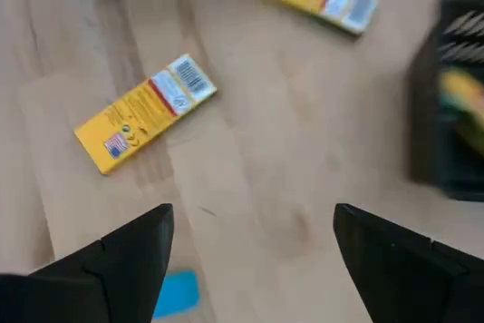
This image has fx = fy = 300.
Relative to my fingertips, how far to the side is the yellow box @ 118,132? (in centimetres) left by 8.7
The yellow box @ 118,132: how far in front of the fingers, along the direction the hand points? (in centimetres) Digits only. 10.4
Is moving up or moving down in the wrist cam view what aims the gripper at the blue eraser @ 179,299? down
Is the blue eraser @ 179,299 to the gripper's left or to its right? left
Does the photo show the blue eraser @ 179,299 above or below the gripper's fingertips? below
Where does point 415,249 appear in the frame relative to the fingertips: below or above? below
